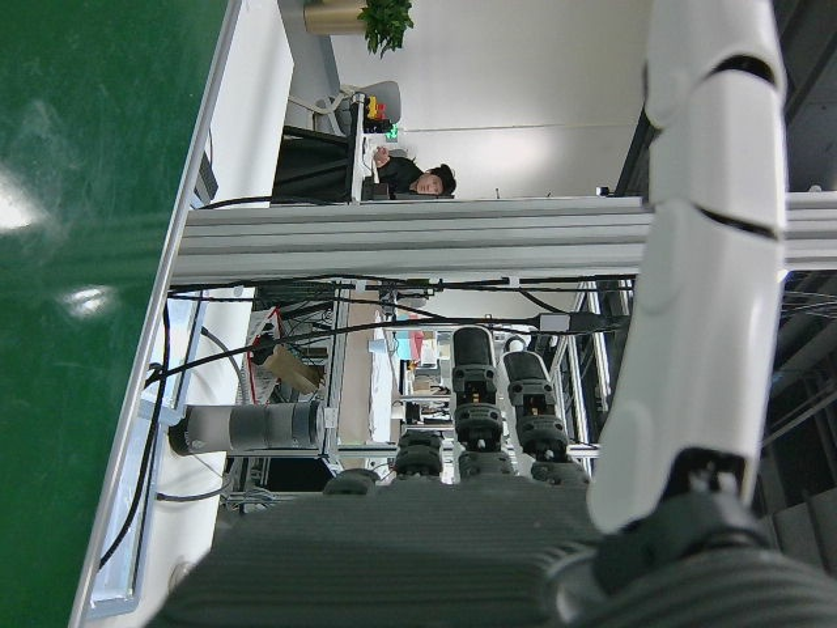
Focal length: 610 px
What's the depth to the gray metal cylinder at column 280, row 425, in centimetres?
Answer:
94.9 centimeters.
